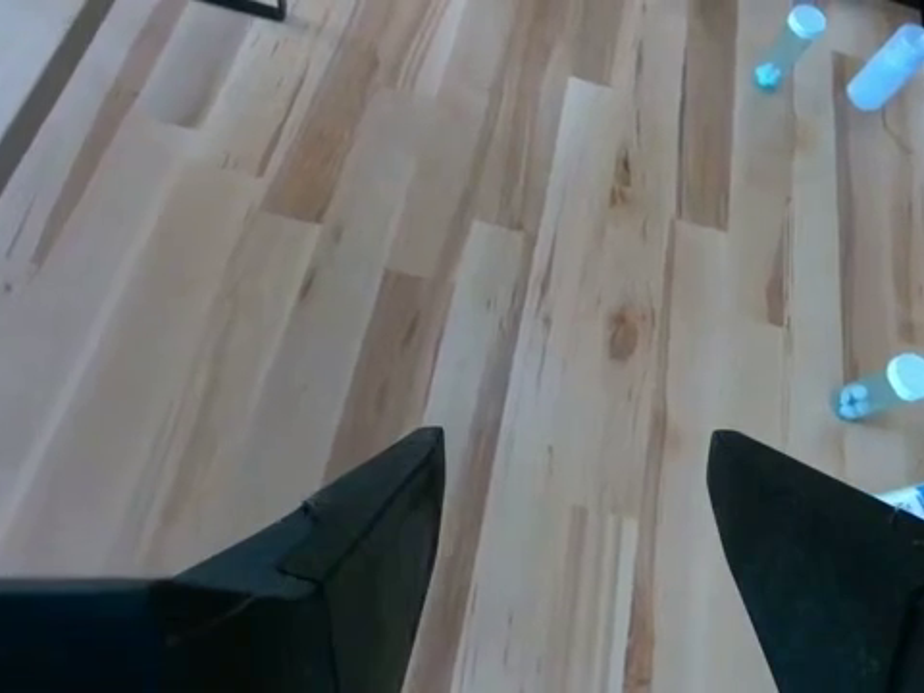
- How far does the arm still need to advance before the fingertips are even with the bottle cap near 909,372? Roughly is fine.
- 23cm
- In this wrist-cam shot, is the bottle cap near 909,372 on the left or the right side of the fingers?
- right
